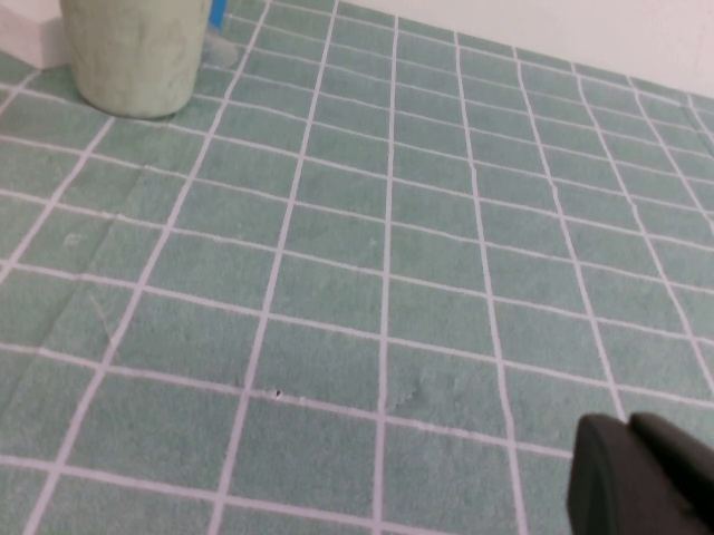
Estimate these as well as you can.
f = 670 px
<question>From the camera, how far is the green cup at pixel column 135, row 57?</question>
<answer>32.3 cm.</answer>
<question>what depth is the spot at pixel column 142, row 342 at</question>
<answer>24.1 cm.</answer>
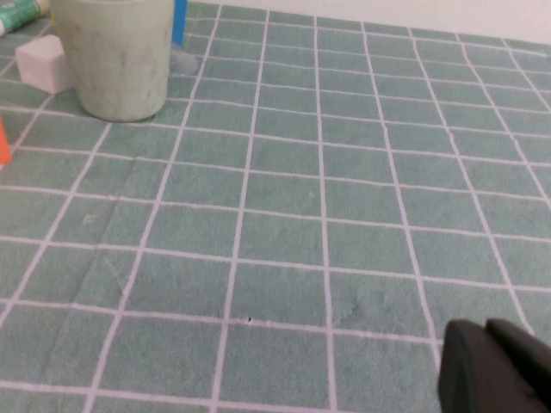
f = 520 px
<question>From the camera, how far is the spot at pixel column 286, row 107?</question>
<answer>40.1 cm.</answer>
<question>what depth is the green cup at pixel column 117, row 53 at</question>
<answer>32.1 cm.</answer>
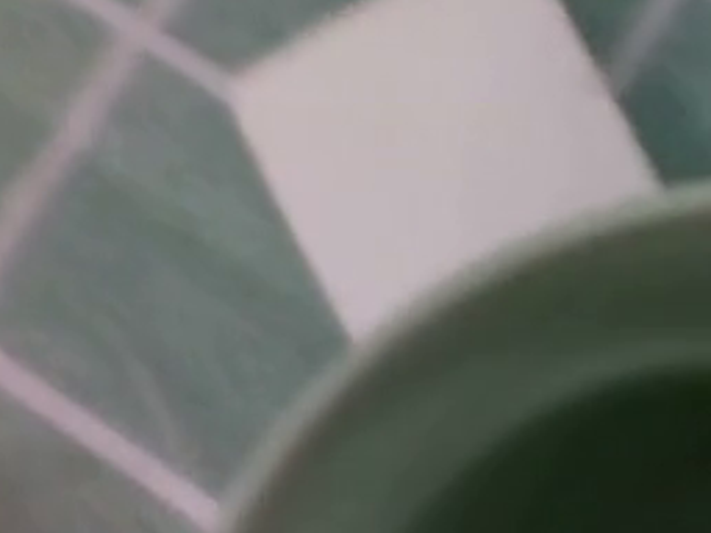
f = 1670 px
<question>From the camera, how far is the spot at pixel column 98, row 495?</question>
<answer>20.6 cm.</answer>
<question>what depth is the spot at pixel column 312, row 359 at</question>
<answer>20.2 cm.</answer>
